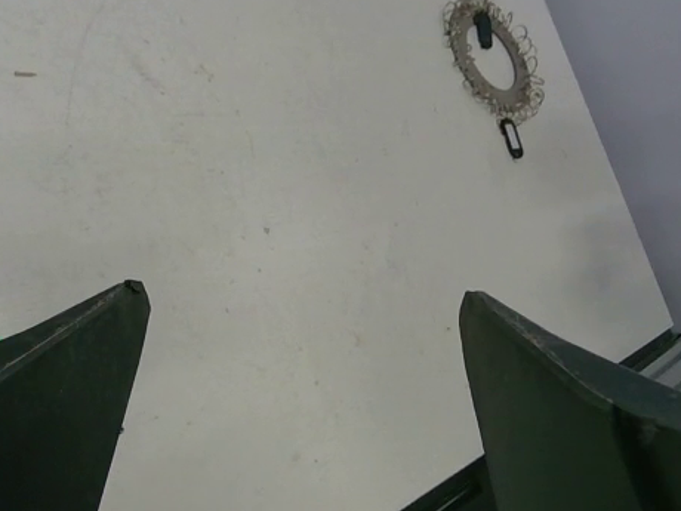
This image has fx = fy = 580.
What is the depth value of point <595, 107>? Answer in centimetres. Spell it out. Eighty-four centimetres.
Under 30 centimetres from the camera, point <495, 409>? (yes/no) Yes.
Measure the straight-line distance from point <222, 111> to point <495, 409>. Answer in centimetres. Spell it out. Thirty-five centimetres.
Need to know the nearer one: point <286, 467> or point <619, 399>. Point <619, 399>.
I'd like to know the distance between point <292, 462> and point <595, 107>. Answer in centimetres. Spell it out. Seventy centimetres.
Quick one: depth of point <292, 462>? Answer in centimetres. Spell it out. Thirty-nine centimetres.
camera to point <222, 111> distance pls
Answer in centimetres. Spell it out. Forty-three centimetres.
